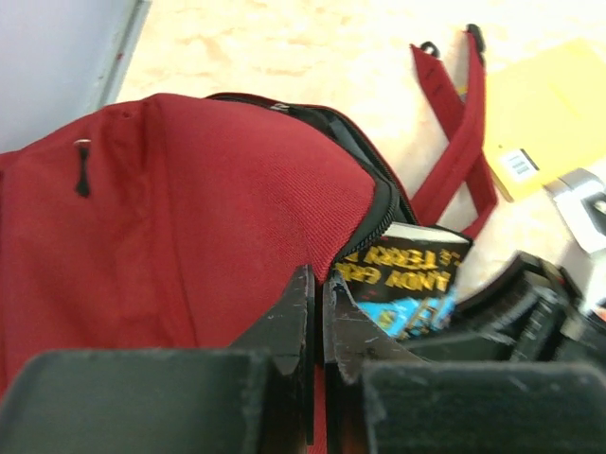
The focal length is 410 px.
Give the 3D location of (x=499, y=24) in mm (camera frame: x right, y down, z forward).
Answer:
(263, -271, 531)

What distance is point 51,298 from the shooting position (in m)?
0.323

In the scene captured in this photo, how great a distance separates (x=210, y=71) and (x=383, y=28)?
0.755 feet

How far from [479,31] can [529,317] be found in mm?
416

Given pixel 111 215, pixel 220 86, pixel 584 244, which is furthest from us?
pixel 220 86

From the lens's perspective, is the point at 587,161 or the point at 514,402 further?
the point at 587,161

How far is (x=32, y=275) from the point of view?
1.070ft

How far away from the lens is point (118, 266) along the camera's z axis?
341 mm

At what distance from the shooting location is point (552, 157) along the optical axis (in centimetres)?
44.3

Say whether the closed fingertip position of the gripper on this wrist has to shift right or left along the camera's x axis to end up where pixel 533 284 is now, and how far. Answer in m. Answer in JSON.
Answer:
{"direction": "right", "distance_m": 0.120}

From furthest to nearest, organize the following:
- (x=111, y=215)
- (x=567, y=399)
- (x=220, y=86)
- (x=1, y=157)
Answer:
(x=220, y=86) → (x=1, y=157) → (x=111, y=215) → (x=567, y=399)

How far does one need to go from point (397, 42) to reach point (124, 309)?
0.447 meters

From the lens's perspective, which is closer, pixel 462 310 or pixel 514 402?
pixel 514 402

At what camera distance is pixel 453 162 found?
40.2cm

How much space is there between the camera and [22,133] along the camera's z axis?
435 mm

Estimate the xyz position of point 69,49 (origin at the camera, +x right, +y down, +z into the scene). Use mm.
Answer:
(-278, -212, 493)

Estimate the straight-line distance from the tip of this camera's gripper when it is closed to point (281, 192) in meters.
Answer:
0.036

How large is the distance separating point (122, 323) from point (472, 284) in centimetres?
32.6

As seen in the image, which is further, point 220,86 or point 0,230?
point 220,86

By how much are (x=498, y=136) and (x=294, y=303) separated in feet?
1.414

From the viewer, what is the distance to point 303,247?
0.462ft

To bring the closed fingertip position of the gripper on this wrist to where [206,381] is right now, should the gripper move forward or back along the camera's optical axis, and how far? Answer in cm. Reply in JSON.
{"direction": "back", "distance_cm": 11.6}

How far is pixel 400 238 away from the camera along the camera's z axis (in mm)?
220

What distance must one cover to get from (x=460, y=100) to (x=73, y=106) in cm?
46.1

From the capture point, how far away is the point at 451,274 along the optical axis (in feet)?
0.789

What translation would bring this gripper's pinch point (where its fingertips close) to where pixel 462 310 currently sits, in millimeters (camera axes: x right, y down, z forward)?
(97, 34, 109)

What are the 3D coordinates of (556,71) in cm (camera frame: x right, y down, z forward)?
(31.1, -19.1, 48.5)
